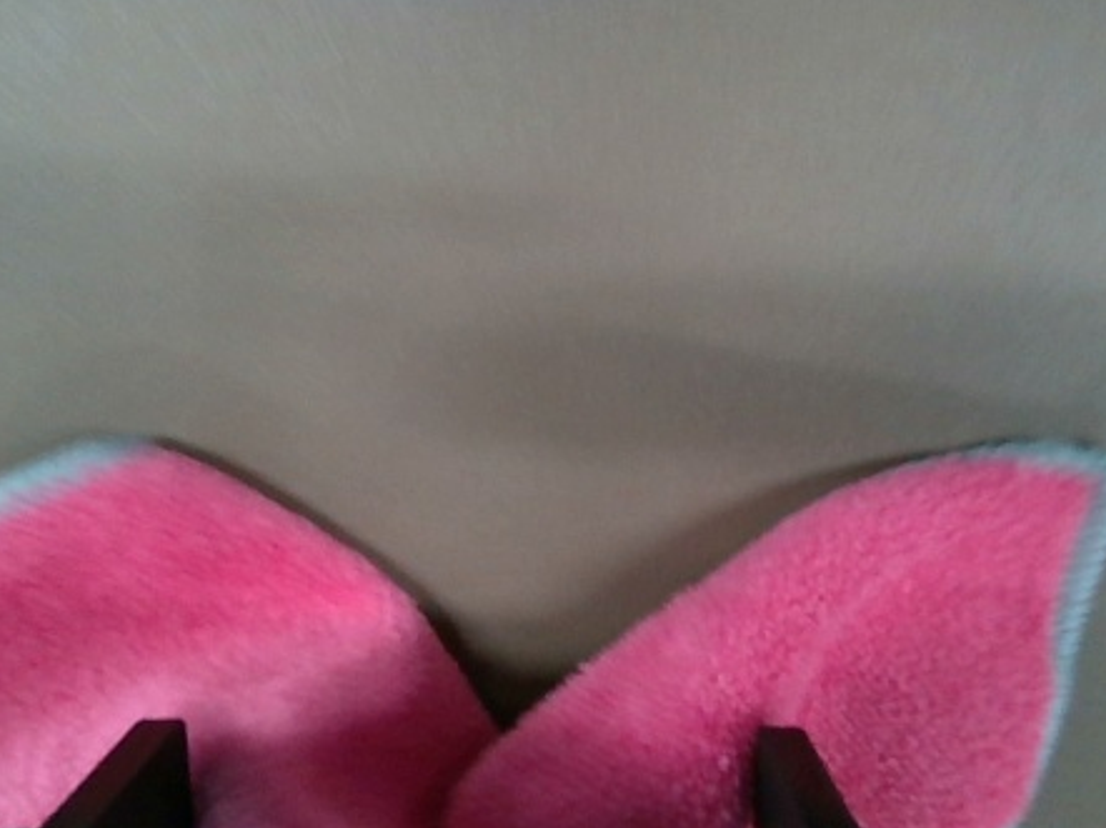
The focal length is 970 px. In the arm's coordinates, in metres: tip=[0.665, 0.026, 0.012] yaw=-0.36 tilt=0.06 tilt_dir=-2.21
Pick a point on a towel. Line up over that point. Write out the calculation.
Towel: pixel (491, 796)
Where the gripper would land: (480, 748)
Offset right in the picture: about 0.002 m
Offset up in the picture: about -0.003 m
Picture right, in the arm's axes = (cos(yaw), sin(yaw)) = (cos(-0.36), sin(-0.36)) = (0.936, -0.352)
Picture up, in the arm's axes = (-sin(yaw), cos(yaw)) = (0.352, 0.936)
Move = offset right * picture right + offset up * picture up = 0.002 * (0.936, -0.352) + (-0.003) * (0.352, 0.936) = (0.001, -0.004) m
New position = tip + move = (0.665, 0.026) + (0.001, -0.004) = (0.666, 0.022) m
Length of the move = sqrt(0.001^2 + (-0.004)^2) = 0.004 m
Lined up before moving (within 0.02 m)? 0.004 < 0.02, so yes
